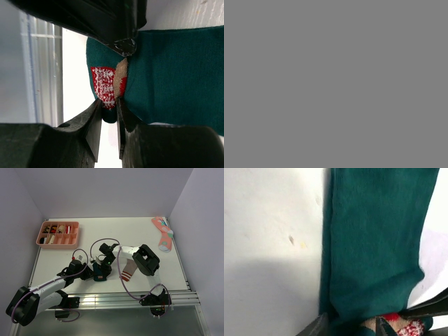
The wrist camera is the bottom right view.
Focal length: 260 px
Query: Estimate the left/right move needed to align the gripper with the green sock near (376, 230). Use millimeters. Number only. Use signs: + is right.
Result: 14
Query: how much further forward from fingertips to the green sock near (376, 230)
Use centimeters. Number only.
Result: 5.3
